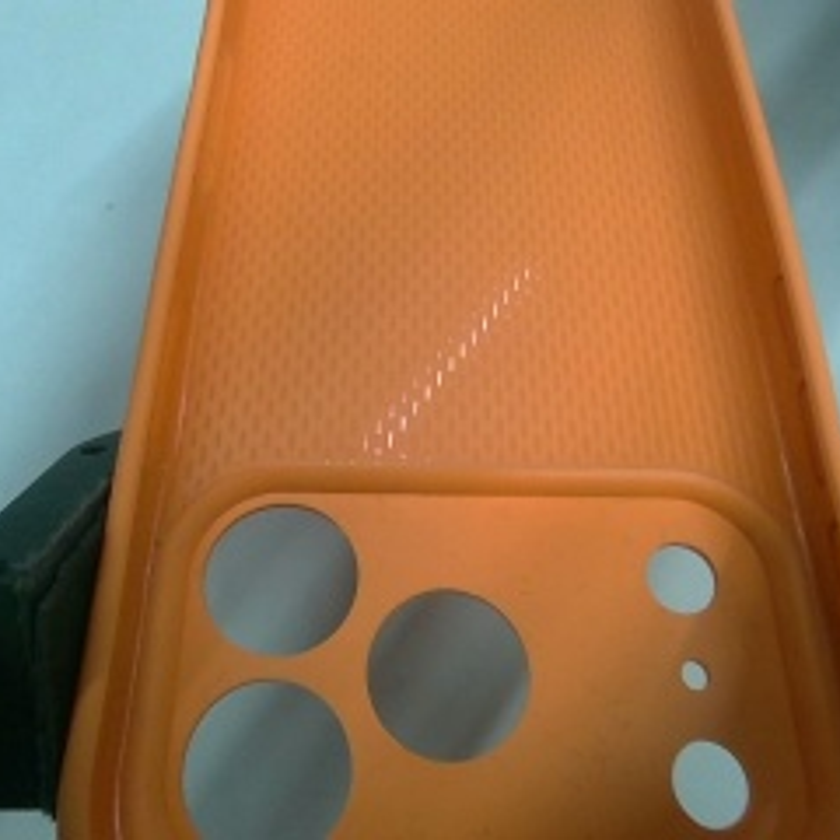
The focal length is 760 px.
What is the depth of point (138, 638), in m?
0.08
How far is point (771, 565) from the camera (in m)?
0.08
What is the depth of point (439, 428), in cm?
8.3
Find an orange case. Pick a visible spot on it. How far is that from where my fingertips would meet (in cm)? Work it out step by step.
Where the fingertips would meet: pixel (460, 470), depth ≈ 11.4 cm
Orange case: pixel (484, 355), depth ≈ 8.8 cm
Forward = object depth − fingertip depth = 8.8 − 11.4 = -2.6 cm
Right of the fingertips ≈ 0.1 cm
Down from the fingertips ≈ -1.5 cm
Total distance = √(forward² + right² + down²) = √((-2.6)² + 0.1² + (-1.5)²) = 3.0 cm
